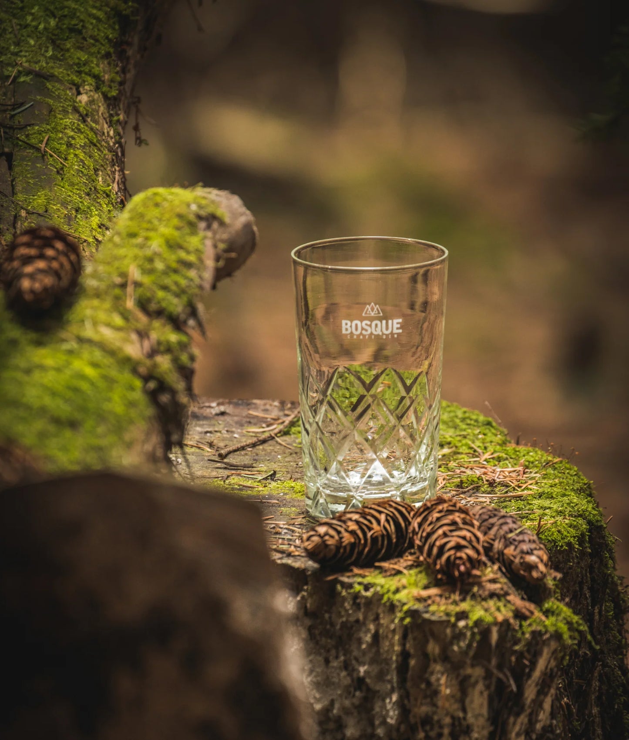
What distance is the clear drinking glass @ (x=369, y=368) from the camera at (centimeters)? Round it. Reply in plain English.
The clear drinking glass @ (x=369, y=368) sits about 56 cm away.

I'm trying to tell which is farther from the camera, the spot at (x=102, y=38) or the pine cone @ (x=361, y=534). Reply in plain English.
It's the spot at (x=102, y=38).

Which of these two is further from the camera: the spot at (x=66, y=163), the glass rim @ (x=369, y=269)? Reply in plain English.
The spot at (x=66, y=163), it's more distant.

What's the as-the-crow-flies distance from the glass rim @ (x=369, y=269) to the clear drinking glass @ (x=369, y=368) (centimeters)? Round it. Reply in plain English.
Looks like 5 cm.

